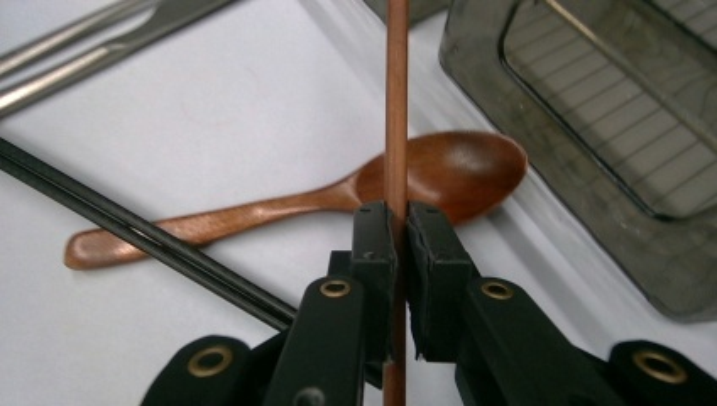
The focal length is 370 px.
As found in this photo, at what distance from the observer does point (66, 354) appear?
13.5 cm

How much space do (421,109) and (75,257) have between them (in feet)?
0.519

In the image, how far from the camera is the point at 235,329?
0.135 metres

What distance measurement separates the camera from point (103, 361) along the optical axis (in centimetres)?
13.3

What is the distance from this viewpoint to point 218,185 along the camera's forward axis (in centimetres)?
16.0

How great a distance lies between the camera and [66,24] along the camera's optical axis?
20.4 cm

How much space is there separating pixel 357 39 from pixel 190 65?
0.288 ft

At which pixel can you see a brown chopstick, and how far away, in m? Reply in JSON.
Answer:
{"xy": [394, 102], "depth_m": 0.092}

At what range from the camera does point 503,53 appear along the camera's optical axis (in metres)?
0.136

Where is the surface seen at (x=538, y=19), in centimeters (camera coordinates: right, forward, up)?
(5.7, 11.5, 5.8)

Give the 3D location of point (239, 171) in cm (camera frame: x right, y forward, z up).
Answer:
(-5.3, 16.3, 1.4)

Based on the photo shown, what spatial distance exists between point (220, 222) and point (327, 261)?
45mm

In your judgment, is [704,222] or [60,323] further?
[60,323]

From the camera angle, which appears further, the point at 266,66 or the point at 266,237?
the point at 266,66

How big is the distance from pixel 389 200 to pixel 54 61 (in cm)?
20.9

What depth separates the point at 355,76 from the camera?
7.13 inches

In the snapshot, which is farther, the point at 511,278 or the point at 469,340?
the point at 511,278

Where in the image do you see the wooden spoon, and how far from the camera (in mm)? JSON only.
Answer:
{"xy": [440, 173], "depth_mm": 146}

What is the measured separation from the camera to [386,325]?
73mm
